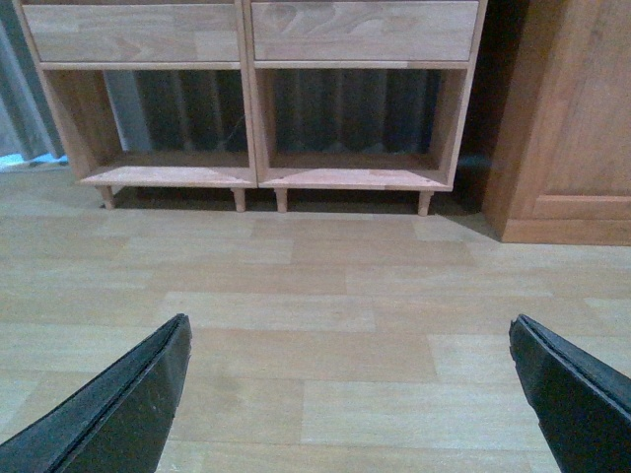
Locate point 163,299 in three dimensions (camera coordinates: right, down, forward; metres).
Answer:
(-0.357, 0.136, 0.918)

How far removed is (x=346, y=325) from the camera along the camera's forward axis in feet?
2.77

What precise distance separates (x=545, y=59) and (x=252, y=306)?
877mm

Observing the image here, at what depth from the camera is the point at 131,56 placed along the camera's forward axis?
1032 millimetres

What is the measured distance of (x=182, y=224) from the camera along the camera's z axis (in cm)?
121.8

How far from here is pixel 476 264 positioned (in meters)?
1.02

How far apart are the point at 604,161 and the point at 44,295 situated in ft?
4.67

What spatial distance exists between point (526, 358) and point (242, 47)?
3.510ft

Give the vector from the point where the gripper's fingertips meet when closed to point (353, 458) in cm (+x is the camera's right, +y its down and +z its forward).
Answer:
(5.0, 31.2, 49.8)

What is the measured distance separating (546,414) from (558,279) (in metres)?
1.04

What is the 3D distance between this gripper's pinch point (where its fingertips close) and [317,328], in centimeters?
75.6

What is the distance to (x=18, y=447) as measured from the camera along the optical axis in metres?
0.06

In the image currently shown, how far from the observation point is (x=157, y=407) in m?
0.08

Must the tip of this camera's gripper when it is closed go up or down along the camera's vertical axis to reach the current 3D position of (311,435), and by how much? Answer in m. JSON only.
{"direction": "down", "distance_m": 0.291}

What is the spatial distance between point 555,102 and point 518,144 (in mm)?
129

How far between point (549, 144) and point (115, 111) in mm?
1444

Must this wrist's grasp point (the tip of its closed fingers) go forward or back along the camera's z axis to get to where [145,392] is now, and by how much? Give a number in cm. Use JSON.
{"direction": "back", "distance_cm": 2.2}

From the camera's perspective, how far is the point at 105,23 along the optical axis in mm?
992

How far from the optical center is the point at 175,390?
9.0 centimetres

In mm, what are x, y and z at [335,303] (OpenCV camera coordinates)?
(46, 143, 904)

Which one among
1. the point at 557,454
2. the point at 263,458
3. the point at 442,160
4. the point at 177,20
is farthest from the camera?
the point at 442,160

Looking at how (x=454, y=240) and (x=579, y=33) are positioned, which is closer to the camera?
(x=579, y=33)

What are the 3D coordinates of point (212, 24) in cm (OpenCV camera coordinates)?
(-25.9, -54.5, 97.7)

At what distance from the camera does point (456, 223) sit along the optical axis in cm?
120.7

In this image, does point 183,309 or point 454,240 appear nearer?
point 183,309

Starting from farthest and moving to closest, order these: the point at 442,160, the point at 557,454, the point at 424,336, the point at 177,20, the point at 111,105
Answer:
the point at 111,105, the point at 442,160, the point at 177,20, the point at 424,336, the point at 557,454
